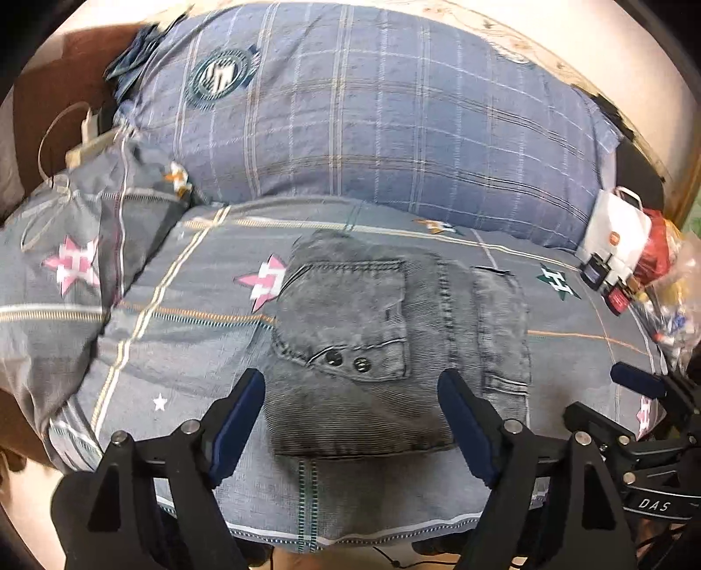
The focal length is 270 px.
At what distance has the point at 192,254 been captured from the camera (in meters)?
0.352

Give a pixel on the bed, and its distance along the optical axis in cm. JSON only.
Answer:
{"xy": [184, 351], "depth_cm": 23.9}

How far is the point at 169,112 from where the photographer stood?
35.2cm

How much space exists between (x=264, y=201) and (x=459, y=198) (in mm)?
381

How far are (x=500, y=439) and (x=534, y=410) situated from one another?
22.2 centimetres

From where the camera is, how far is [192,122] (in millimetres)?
373

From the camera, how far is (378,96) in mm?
385

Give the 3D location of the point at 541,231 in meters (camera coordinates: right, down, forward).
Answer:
(0.467, -0.166, 0.518)

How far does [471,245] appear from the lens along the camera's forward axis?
1.431 feet

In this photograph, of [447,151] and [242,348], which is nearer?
[242,348]

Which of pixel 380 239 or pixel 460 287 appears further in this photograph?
pixel 380 239

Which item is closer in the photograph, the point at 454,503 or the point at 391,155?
the point at 454,503

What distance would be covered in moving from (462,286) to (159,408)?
0.319 meters

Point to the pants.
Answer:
(394, 351)

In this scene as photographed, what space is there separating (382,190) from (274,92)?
0.283m

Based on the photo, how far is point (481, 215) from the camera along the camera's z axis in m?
0.510

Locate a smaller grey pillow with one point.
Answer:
[88, 246]

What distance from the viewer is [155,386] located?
20.8cm

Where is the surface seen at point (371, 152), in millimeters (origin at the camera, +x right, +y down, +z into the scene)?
(40, -266, 437)

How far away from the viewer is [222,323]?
0.266m
